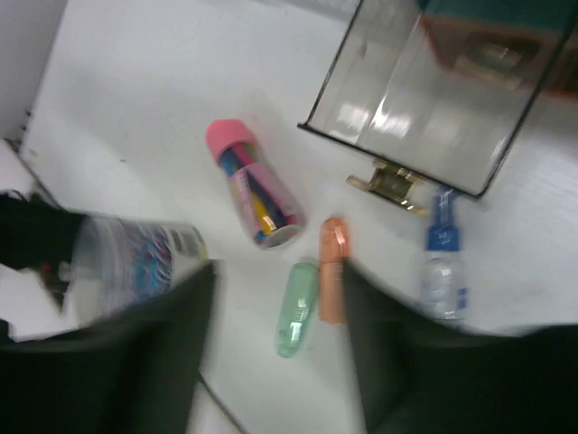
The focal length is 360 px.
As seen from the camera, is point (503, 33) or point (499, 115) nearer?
point (503, 33)

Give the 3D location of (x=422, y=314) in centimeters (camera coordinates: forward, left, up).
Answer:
(8.7, -3.2, -2.3)

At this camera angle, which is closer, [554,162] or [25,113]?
[554,162]

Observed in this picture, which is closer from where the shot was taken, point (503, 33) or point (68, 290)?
point (503, 33)

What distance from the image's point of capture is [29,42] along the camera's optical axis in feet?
2.21

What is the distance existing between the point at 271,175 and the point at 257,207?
3.8 centimetres

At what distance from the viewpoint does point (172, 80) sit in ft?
1.39

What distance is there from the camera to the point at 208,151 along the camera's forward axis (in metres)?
0.39

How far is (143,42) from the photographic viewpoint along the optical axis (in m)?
0.46

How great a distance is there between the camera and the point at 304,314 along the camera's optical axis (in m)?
0.30

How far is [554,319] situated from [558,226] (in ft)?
0.19

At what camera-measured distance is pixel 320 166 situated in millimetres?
311

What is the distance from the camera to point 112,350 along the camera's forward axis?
0.210ft

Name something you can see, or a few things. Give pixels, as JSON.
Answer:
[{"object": "open clear drawer", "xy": [424, 99]}]

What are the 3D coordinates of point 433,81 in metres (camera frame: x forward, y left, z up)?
(0.263, -0.106, 0.102)

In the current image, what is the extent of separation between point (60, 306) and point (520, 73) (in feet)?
2.05

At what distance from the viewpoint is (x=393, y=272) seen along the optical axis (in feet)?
0.89

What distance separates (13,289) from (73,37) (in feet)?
1.45
